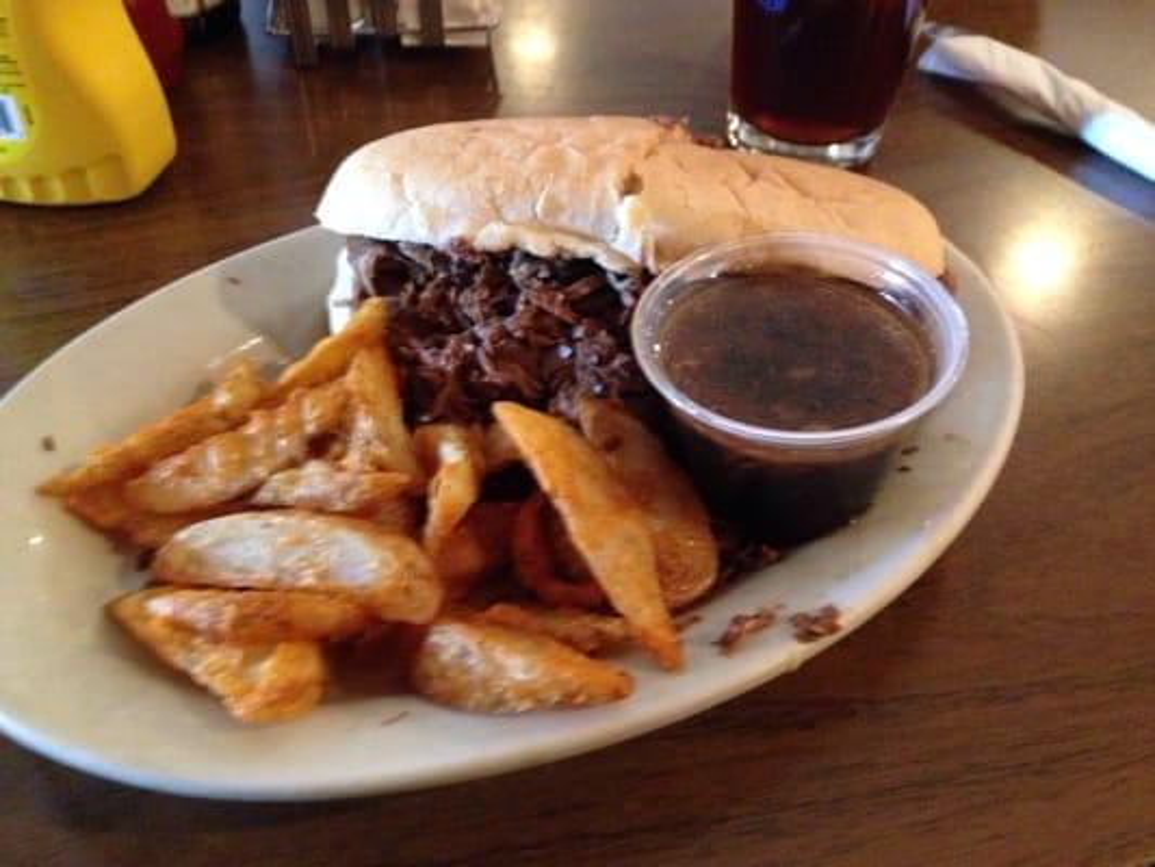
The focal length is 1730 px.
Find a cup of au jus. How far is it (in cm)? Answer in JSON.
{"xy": [796, 371], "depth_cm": 39.7}
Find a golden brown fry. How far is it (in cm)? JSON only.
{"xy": [306, 560], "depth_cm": 36.0}
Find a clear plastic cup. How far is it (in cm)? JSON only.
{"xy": [800, 458], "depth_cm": 38.2}
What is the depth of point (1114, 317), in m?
0.486
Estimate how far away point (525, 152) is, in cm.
44.2
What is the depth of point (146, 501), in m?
0.386
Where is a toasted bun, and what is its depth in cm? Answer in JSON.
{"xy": [607, 191], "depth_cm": 42.9}
